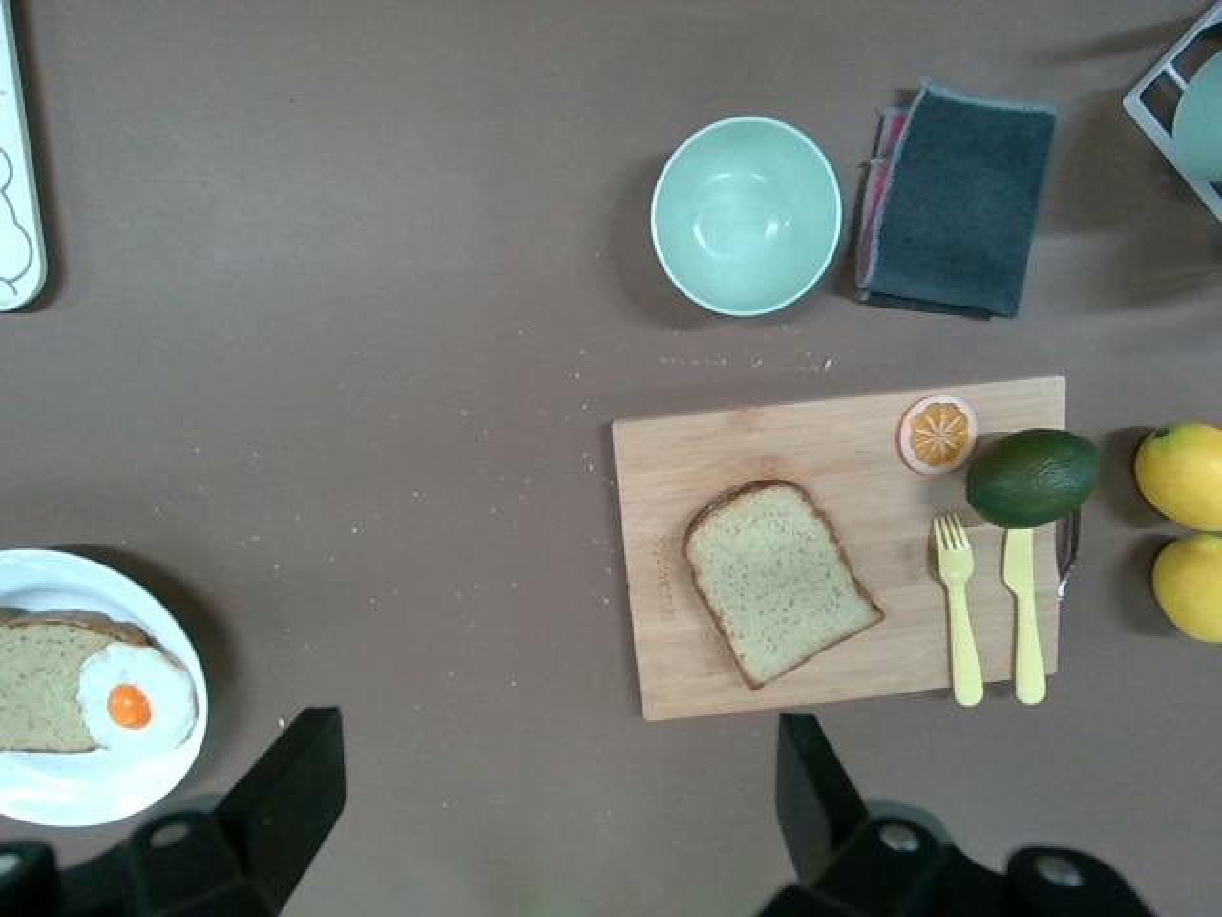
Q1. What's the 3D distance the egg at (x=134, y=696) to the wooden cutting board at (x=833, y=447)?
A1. Looks like 53.9 centimetres.

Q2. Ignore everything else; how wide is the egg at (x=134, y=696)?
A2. That'd be about 8.7 centimetres.

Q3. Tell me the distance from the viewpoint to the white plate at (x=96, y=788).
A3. The depth is 56.4 centimetres.

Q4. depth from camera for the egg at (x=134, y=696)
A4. The egg at (x=134, y=696) sits about 53.4 centimetres away.

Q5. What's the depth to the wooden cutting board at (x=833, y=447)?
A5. Depth: 53.4 centimetres.

